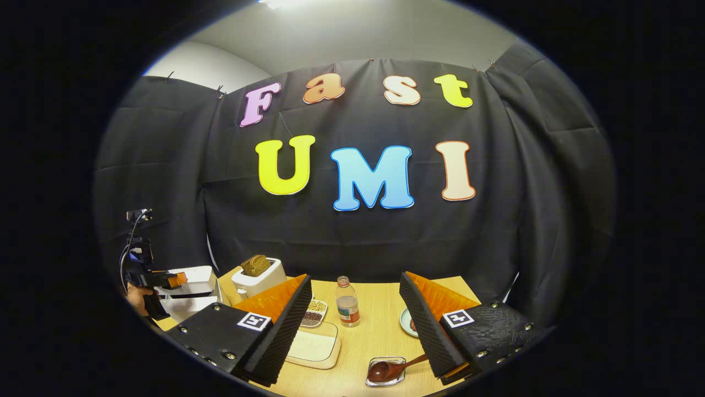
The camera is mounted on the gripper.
Question: What is the distance between pixel column 280, row 143 and pixel column 493, row 188, measured point to point in centimetres?
Answer: About 105.2 cm.

Question: Could you check which is nearer to the camera, pixel column 493, row 188 or pixel column 220, row 255?
Answer: Pixel column 493, row 188.

Question: Could you estimate how far pixel column 280, row 143 is from the camera in centimetres?
Answer: About 77.9 cm.

Question: Distance from pixel column 272, row 143 to pixel column 504, row 169 in centimetres?
Answer: About 115.3 cm.

Question: If you measured from the camera, would pixel column 504, row 169 or pixel column 369, row 317 be closer?
Answer: Pixel column 369, row 317.

